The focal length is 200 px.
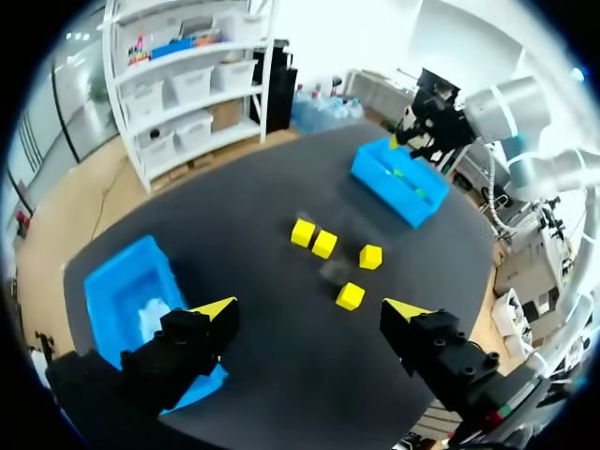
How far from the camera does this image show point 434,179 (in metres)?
0.453

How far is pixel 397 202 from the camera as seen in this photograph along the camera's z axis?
0.419 metres

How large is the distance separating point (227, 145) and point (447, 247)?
1.753m

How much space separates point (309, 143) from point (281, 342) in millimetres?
497

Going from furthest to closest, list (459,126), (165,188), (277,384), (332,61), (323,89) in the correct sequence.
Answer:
(323,89) → (332,61) → (165,188) → (459,126) → (277,384)

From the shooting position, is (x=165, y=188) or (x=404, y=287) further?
(x=165, y=188)

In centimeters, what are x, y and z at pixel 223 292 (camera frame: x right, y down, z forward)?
(-13.1, 9.6, 27.2)

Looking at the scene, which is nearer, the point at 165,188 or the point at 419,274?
the point at 419,274

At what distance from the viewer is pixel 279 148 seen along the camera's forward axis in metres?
0.492

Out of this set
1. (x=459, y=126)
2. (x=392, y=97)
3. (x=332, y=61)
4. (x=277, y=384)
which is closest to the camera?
(x=277, y=384)

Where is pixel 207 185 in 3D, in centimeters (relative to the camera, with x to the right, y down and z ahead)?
(-22.0, -9.6, 38.1)

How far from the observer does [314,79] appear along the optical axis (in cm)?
177.6

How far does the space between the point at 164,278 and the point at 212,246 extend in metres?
0.118

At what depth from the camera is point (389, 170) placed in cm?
52.3

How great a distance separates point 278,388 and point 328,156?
1.732 feet

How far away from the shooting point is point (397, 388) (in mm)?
222

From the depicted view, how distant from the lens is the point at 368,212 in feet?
1.371

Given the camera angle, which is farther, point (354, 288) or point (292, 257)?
point (292, 257)

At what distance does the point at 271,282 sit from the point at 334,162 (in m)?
0.350

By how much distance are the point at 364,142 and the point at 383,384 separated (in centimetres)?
66.1

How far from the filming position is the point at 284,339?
0.824 feet

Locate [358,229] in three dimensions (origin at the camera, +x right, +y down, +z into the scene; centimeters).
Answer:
(9.9, 0.0, 38.7)

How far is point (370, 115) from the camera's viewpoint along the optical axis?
2406 mm
